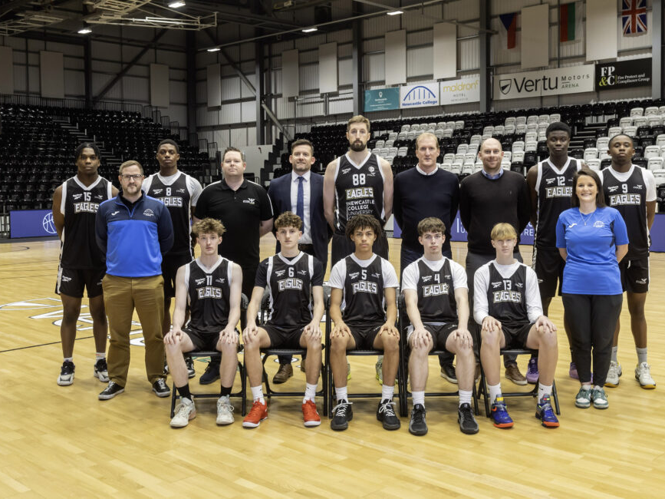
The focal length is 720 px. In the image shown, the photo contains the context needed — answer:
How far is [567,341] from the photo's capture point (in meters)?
6.41

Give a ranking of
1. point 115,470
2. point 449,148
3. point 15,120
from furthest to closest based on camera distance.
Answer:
point 15,120, point 449,148, point 115,470

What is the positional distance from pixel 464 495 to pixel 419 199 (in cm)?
238

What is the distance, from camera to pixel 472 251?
17.0ft

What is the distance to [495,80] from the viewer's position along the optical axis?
2249 centimetres

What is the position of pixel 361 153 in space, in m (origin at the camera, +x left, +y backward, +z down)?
(-0.21, -5.08, -0.68)

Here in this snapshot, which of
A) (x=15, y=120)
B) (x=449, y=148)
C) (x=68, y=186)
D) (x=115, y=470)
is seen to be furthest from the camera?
(x=15, y=120)

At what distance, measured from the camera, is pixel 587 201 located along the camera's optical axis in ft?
14.9

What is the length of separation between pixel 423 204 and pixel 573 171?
1097mm

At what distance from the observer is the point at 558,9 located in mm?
20812

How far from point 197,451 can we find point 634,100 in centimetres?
1839

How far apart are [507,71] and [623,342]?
687 inches

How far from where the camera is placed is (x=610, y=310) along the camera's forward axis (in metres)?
4.47

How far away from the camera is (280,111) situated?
95.0 ft

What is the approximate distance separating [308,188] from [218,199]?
26.7 inches

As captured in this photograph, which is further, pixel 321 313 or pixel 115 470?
pixel 321 313

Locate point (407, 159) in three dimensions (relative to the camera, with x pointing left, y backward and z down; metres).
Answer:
(-2.16, -20.64, -2.59)

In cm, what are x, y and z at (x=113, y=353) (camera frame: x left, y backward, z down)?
(150, -499, 72)

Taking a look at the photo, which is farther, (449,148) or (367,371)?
(449,148)

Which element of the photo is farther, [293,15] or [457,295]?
[293,15]

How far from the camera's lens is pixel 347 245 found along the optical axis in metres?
5.13

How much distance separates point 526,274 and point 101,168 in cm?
2363

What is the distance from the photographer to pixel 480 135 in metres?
20.9
